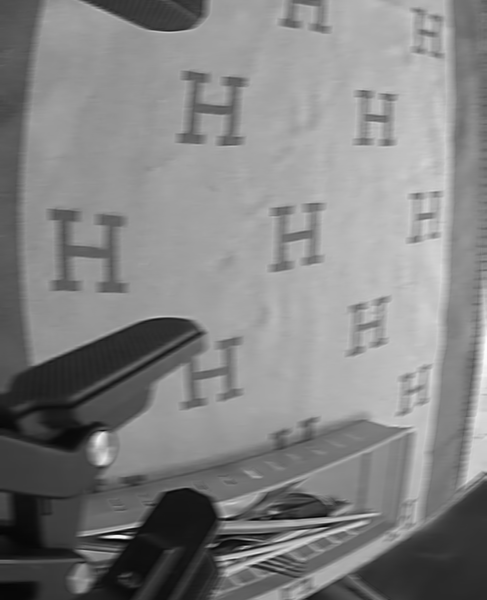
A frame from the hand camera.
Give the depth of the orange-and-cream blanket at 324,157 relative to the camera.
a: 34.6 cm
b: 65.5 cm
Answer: a
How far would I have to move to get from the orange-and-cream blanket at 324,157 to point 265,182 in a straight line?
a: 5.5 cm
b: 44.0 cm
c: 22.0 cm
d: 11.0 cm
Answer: a
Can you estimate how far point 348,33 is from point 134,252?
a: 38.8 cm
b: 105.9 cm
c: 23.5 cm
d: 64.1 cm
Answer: c
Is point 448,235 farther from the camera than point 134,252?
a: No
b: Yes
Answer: b
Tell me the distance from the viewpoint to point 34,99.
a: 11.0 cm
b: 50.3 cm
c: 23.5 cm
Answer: c
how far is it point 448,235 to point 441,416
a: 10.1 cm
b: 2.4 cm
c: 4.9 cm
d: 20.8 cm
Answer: d
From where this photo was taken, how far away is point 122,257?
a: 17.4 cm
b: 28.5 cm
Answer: b
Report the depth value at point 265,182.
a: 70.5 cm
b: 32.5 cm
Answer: b
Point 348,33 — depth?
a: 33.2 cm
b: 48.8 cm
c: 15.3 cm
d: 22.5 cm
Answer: a
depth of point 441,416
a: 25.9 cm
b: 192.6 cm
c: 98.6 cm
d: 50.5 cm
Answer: d
